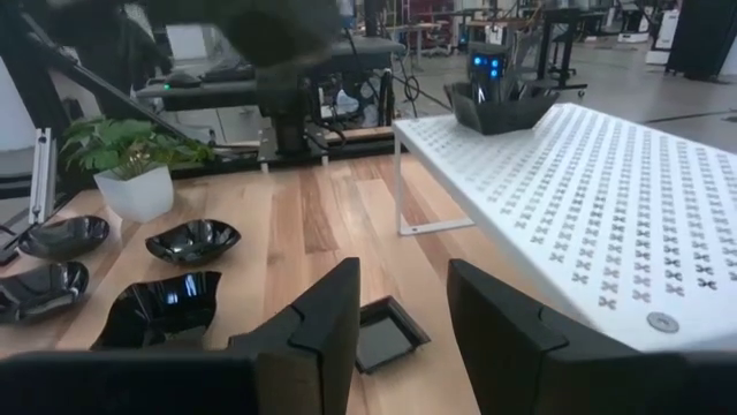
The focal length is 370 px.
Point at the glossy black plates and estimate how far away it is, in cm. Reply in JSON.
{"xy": [192, 239], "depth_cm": 43.7}
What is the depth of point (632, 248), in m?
0.181
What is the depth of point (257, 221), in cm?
50.4
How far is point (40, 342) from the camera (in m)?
0.328
